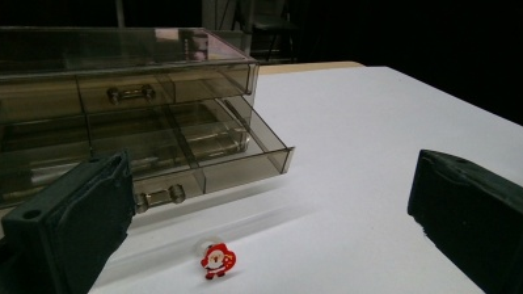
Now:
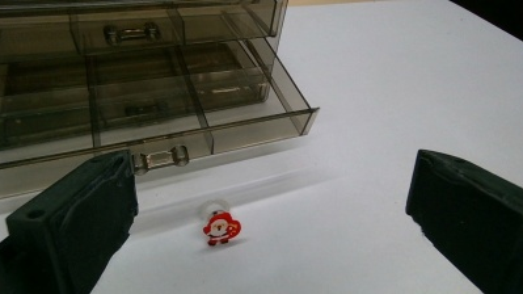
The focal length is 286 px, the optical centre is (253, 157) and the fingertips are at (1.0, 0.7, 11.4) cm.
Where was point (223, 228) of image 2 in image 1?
[220, 260]
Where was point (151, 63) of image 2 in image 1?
[140, 124]
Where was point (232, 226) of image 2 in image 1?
[228, 257]
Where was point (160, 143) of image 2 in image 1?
[158, 183]
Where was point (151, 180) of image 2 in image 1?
[146, 224]
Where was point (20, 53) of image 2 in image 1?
[23, 114]
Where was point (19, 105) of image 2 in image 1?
[19, 161]
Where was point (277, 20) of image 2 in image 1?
[251, 81]
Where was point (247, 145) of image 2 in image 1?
[234, 184]
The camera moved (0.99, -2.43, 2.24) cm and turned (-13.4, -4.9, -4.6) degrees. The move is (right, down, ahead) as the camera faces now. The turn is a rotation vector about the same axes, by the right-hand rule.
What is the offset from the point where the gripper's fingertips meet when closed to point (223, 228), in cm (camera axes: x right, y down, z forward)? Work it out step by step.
In image 1: (220, 260)
Lens distortion: small
Corrected for the turn = (220, 260) rotated by (13.4, 4.9, 4.6) degrees = (241, 187)
Parallax in y = 187 - 228 = -41 px
Pixels from centre = 187 - 157 = 30 px
Depth = (focal length * move down - pixels from centre * move ahead) / parallax = (286 * (-2.43) - 30 * 2.24) / (-41) = (-694.98 - 67.2) / (-41) = -762.18 / (-41) = 18.6 cm
Right of the camera = (x - centre x) * depth / focal length = (223 - 253) * 18.6 / 286 = -2.0 cm
Down from the camera = (y - centre y) * depth / focal length = (228 - 157) * 18.6 / 286 = 4.6 cm
From the fingertips = (right, down, depth) - fingertips = (-2.0, 4.6, 18.6) - (1.0, 0.7, 11.4) = (-3.0, 3.9, 7.2) cm
Would closing now pinch that exact spot? no
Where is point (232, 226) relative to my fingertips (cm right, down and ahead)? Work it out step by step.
In image 1: (228, 257)
Lens distortion: small
Corrected for the turn = (228, 257) rotated by (13.4, 4.9, 4.6) degrees = (248, 185)
Parallax in y = 185 - 226 = -41 px
Pixels from centre = 185 - 157 = 28 px
Depth = (focal length * move down - pixels from centre * move ahead) / parallax = (286 * (-2.43) - 28 * 2.24) / (-41) = (-694.98 - 62.72) / (-41) = -757.7 / (-41) = 18.5 cm
Right of the camera = (x - centre x) * depth / focal length = (232 - 253) * 18.5 / 286 = -1.4 cm
Down from the camera = (y - centre y) * depth / focal length = (226 - 157) * 18.5 / 286 = 4.5 cm
From the fingertips = (right, down, depth) - fingertips = (-1.4, 4.5, 18.5) - (1.0, 0.7, 11.4) = (-2.4, 3.8, 7.1) cm
Would closing now pinch that exact spot? no
